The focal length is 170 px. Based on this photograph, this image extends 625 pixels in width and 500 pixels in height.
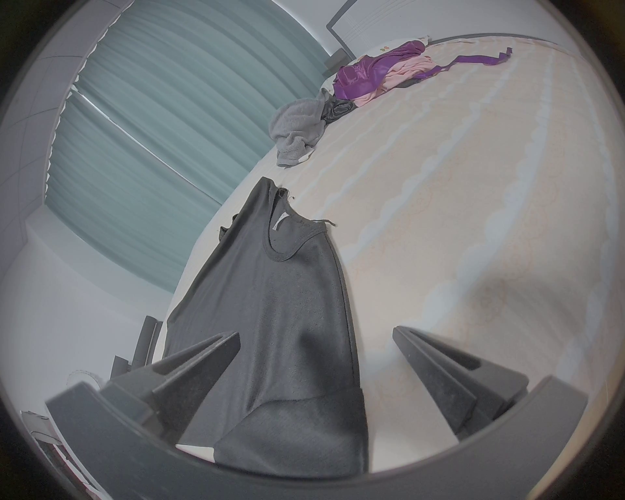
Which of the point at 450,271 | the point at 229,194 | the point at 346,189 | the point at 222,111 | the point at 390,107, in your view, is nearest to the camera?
the point at 450,271

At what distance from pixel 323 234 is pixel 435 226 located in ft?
0.323

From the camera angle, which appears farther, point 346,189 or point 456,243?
point 346,189

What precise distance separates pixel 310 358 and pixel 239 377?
0.095 m

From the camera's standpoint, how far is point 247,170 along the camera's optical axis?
1.408 meters

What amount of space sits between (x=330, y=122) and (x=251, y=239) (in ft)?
1.323

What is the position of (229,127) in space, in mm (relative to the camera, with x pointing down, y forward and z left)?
(-1027, 1137, 699)

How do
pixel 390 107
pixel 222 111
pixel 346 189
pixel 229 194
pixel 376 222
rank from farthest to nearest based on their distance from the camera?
pixel 229 194 > pixel 222 111 > pixel 390 107 > pixel 346 189 > pixel 376 222

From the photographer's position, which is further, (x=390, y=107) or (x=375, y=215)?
(x=390, y=107)

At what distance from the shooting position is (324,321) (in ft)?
0.378

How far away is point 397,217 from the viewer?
12.4cm

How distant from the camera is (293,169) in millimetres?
366

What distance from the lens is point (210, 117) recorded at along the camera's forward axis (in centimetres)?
103.6

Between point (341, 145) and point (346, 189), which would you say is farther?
point (341, 145)

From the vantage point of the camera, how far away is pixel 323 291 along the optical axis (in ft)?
0.428

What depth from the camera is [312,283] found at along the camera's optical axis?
0.143 m

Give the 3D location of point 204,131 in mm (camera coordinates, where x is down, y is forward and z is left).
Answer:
(-1001, 1084, 909)

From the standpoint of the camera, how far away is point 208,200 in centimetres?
146.0

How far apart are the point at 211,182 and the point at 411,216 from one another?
1.714m

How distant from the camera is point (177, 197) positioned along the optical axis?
1.340 meters

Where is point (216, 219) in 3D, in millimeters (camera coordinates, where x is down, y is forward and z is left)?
(-190, 950, 593)

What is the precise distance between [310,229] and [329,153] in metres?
0.183

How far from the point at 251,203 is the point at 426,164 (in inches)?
12.39
